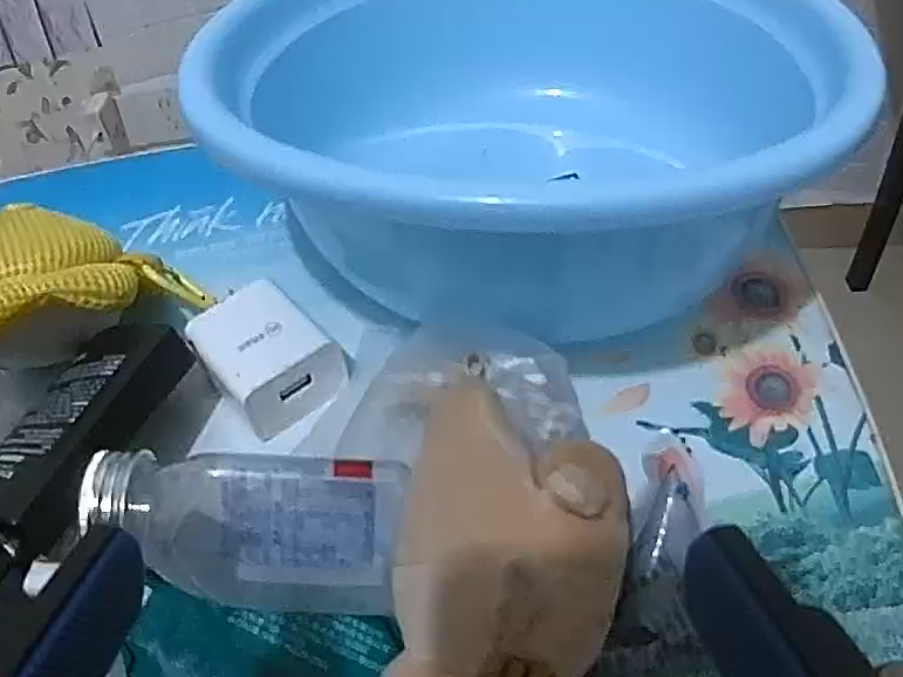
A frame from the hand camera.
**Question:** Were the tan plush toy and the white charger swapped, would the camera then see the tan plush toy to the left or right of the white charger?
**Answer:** left

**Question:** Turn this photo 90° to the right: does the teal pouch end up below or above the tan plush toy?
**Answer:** above

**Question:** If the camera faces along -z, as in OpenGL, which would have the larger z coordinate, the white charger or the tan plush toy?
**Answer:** the tan plush toy

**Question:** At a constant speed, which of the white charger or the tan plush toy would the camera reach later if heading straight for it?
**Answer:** the white charger

